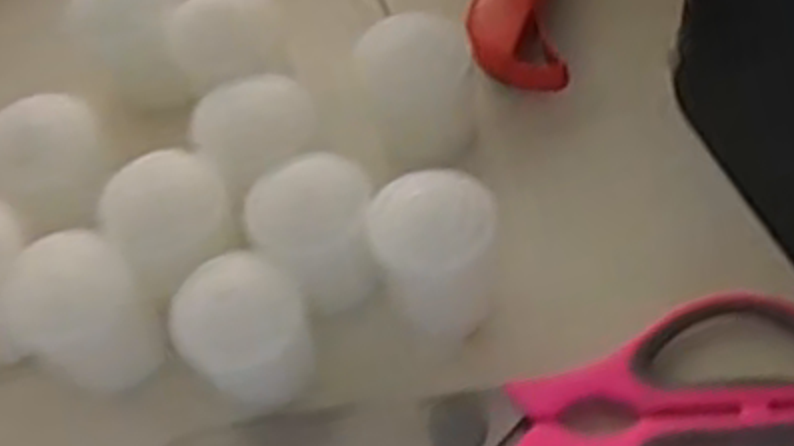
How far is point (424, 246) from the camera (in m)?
0.336
